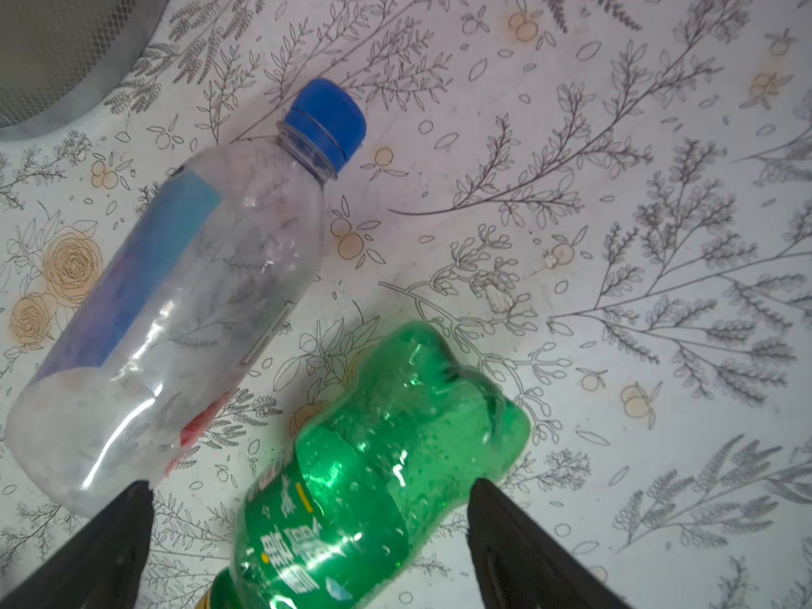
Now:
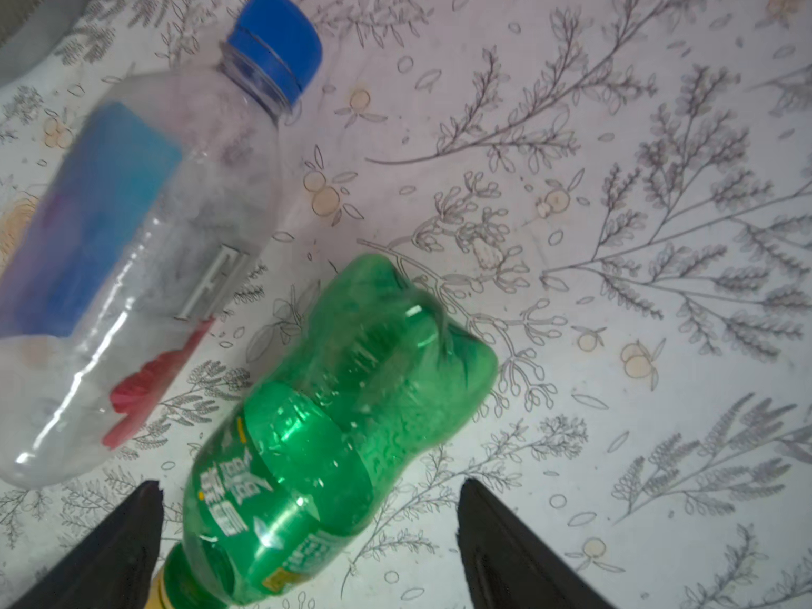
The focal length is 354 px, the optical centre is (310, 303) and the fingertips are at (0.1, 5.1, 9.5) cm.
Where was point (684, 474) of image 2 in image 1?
[680, 508]
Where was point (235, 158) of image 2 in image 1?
[288, 222]
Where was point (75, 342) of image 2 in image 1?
[138, 381]
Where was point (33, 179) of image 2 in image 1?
[80, 215]
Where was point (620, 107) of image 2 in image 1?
[619, 172]
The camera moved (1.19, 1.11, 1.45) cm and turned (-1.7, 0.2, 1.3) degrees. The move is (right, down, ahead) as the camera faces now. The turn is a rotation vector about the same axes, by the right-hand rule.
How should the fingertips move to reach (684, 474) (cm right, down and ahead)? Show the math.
In image 1: (680, 508)
Lens distortion: small, but non-square pixels can throw off triangulation
Estimated depth ≈ 14.3 cm
Right of the camera ≈ 15.1 cm
Down from the camera ≈ 6.5 cm
From the fingertips = (right, down, depth) − fingertips = (15.1, 6.5, 14.3) − (0.1, 5.1, 9.5) = (15.0, 1.4, 4.8) cm
Is that point where the fingertips would close? no
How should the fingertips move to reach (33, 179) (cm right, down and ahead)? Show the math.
In image 1: (80, 215)
Lens distortion: small
With the camera's turn undone = (80, 215) rotated by (1.7, -0.2, -1.3) degrees = (74, 209)
Disparity in x = 74 − 33 = 41 px
Pixels from centre = 74 − 310 = -236 px
Depth = (focal length × move right − pixels from centre × move ahead) / disparity = (354 × 1.19 − (-236) × 1.45) / 41 = (421.26 − (-342.2)) / 41 = 763.46 / 41 = 18.6 cm
Right of the camera ≈ -14.6 cm
Down from the camera ≈ -6.1 cm
From the fingertips = (right, down, depth) − fingertips = (-14.6, -6.1, 18.6) − (0.1, 5.1, 9.5) = (-14.7, -11.2, 9.1) cm
Is that point where the fingertips would close? no
